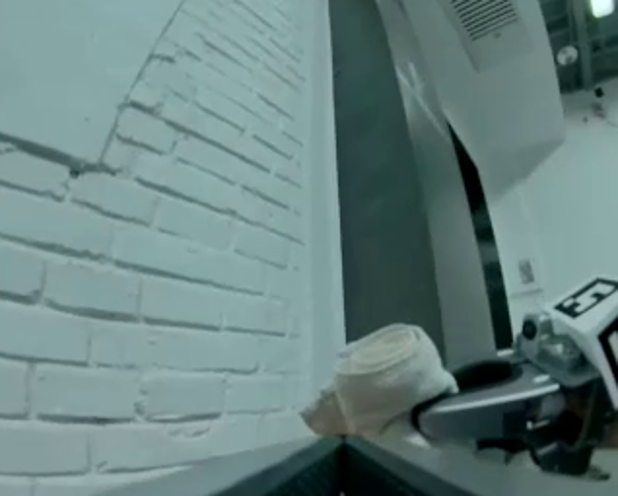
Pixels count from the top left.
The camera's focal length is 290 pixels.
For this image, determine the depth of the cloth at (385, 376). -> 16.1 cm
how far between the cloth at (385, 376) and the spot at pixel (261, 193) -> 45.6 cm
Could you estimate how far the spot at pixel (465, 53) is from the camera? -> 172.0 cm
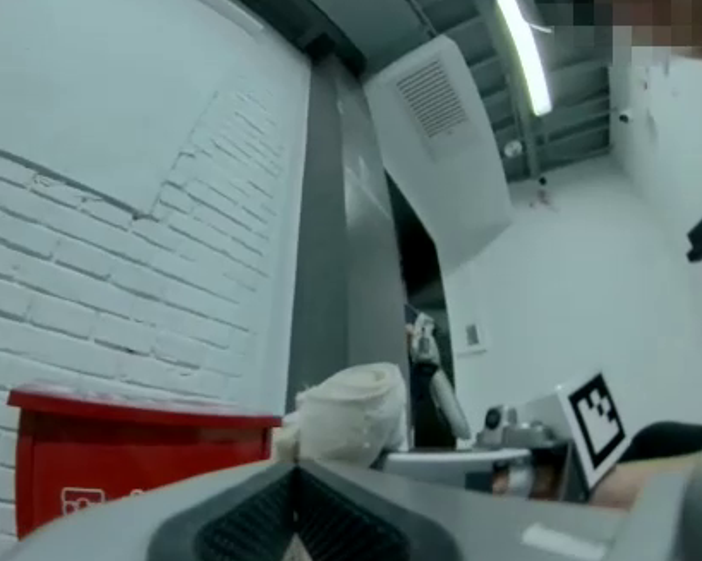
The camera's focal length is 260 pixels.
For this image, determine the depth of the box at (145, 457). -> 18.1 cm
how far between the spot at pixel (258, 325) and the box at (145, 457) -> 49.6 cm
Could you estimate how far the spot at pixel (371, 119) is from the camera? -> 163.2 cm
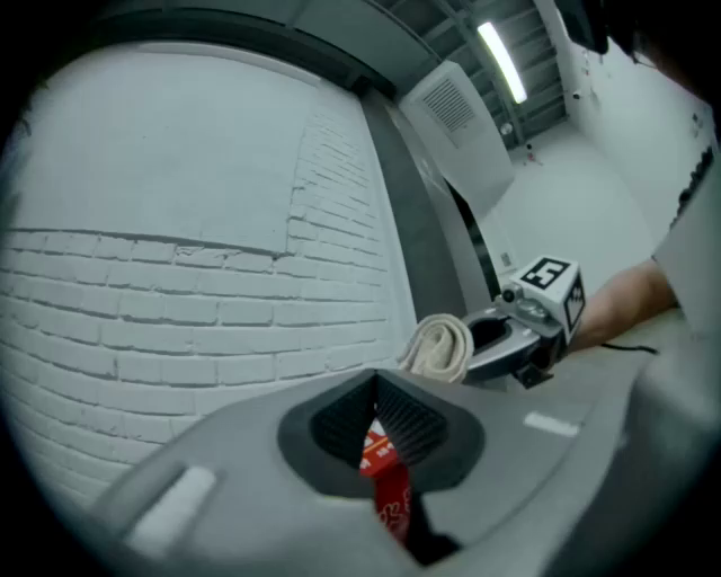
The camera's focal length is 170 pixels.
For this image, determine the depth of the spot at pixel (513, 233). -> 203.0 cm
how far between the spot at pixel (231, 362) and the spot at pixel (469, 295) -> 68.7 cm
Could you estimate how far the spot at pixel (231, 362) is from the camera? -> 28.3 cm
